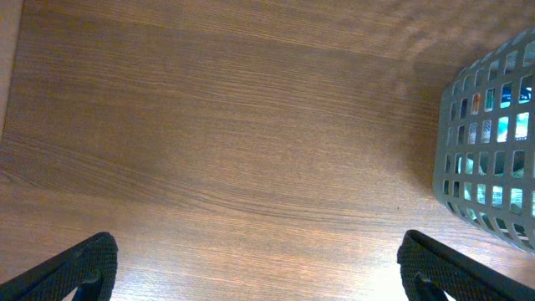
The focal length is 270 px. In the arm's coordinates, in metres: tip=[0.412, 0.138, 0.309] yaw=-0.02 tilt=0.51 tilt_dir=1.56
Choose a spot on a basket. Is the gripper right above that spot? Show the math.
Basket: pixel (483, 180)
Where the gripper would land: (268, 184)
Offset right in the image ≈ 0.241 m
Offset up in the image ≈ 0.016 m
Image right, in the arm's axes = (cos(yaw), sin(yaw)) = (cos(-0.02), sin(-0.02)) = (1.000, -0.020)
Image up, in the arm's axes = (-sin(yaw), cos(yaw)) = (0.020, 1.000)
Move = offset right × image right + offset up × image up = 0.241 × (1.000, -0.020) + 0.016 × (0.020, 1.000) = (0.241, 0.011) m
Goal = tip + move = (0.412, 0.138) + (0.241, 0.011) = (0.653, 0.149) m
Distance to move = √(0.241² + 0.011²) = 0.241 m
Lined up (within 0.02 m)? 0.241 ≥ 0.02, so no
